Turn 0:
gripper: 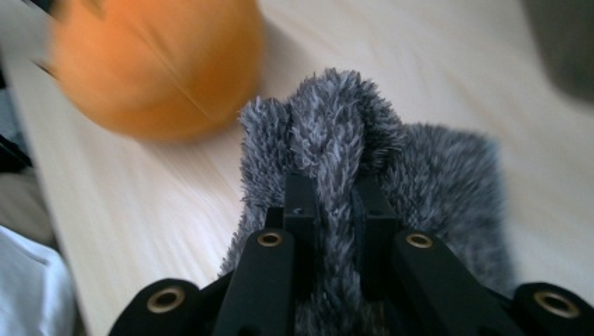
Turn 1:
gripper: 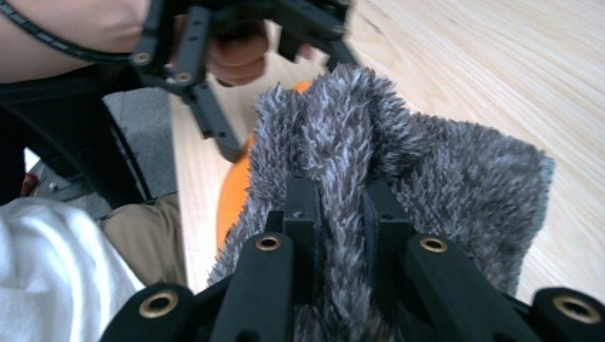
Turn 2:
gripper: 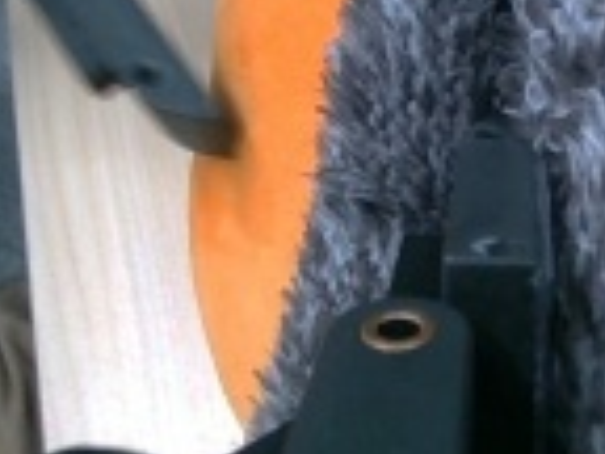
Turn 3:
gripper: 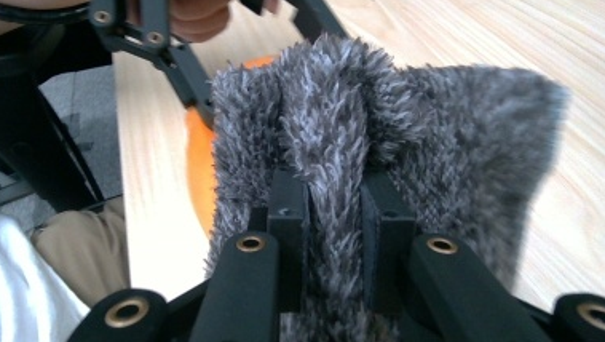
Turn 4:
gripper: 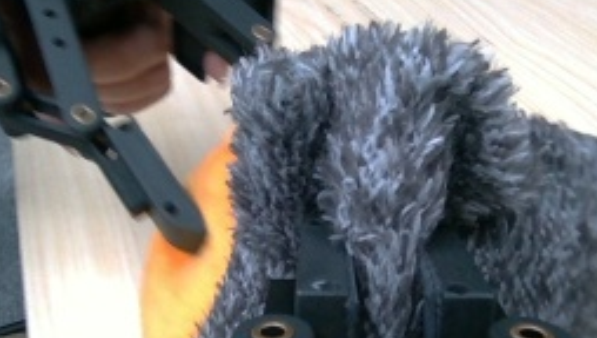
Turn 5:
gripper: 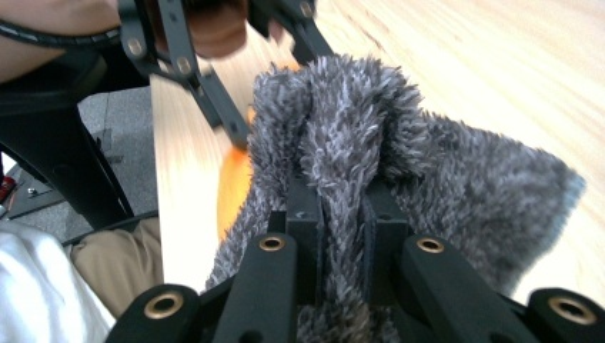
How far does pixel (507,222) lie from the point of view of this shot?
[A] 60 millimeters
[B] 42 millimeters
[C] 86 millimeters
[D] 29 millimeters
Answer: C
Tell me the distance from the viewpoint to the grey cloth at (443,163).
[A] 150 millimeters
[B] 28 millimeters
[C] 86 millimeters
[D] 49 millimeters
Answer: C
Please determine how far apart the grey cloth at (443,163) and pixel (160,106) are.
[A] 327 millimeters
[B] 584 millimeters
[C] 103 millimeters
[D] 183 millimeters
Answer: A
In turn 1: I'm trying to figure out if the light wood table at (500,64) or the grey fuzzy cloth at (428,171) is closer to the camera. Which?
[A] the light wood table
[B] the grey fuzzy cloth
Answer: B
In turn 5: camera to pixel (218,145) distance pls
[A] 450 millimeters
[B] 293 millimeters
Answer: B
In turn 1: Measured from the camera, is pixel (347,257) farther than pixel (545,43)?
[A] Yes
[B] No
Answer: B
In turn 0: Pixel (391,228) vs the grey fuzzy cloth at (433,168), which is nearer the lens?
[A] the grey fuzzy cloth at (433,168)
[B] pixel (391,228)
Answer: B
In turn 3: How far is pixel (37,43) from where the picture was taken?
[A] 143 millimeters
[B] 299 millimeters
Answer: B
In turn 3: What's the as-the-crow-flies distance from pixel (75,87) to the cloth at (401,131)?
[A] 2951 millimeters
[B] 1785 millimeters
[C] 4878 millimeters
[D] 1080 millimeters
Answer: B
